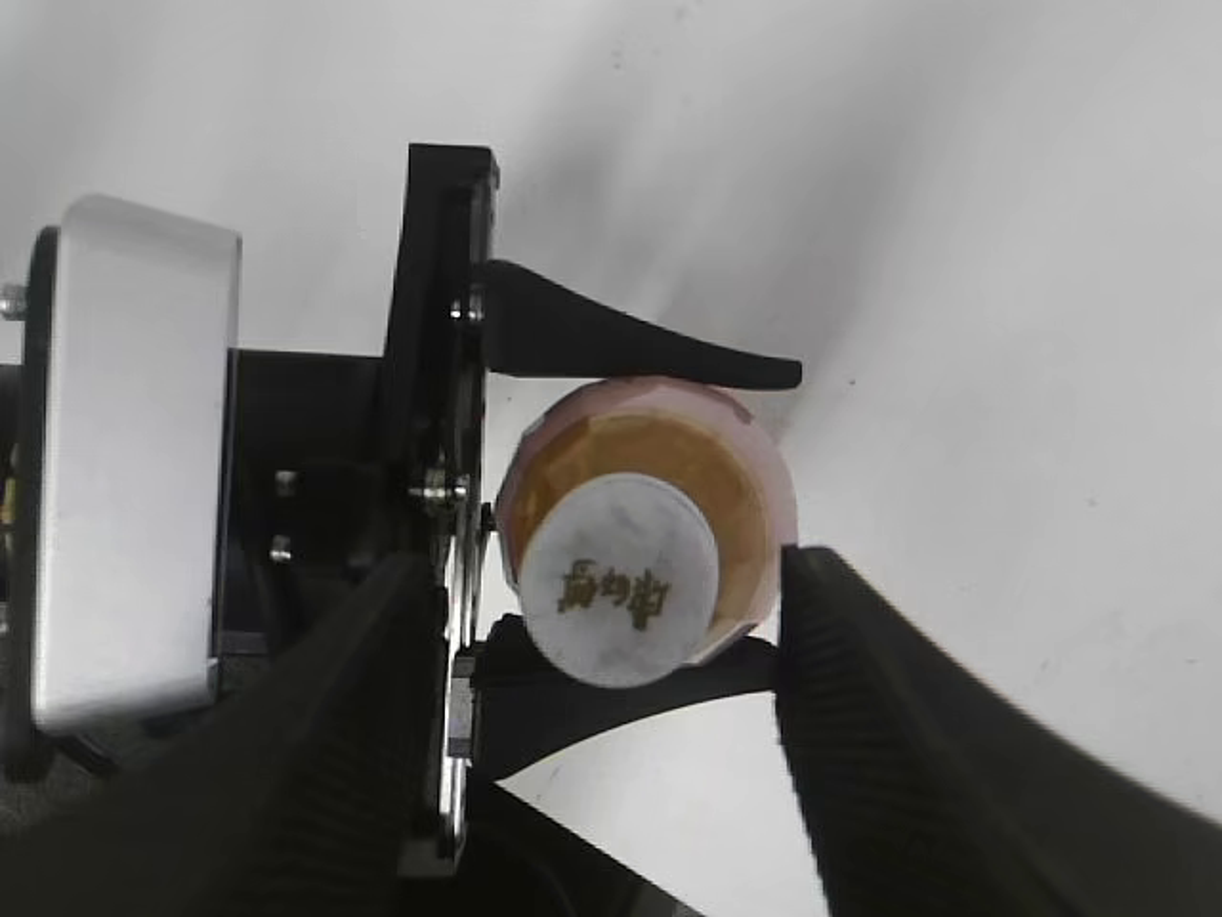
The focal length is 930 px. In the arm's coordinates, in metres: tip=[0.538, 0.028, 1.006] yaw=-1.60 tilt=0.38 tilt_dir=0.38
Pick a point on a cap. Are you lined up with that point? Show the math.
Cap: pixel (621, 589)
Where the gripper would land: (617, 597)
Offset right in the image: about 0.001 m
Offset up in the image: about 0.001 m
Image right, in the arm's axes = (cos(yaw), sin(yaw)) = (cos(-1.60), sin(-1.60)) = (-0.029, -1.000)
Image up, in the arm's axes = (-sin(yaw), cos(yaw)) = (1.000, -0.029)
Move = offset right * image right + offset up * image up = 0.001 * (-0.029, -1.000) + 0.001 * (1.000, -0.029) = (0.001, -0.001) m
New position = tip + move = (0.538, 0.028) + (0.001, -0.001) = (0.539, 0.027) m
Length of the move = sqrt(0.001^2 + (-0.001)^2) = 0.001 m
Lined up (within 0.02 m)? 0.001 < 0.02, so yes
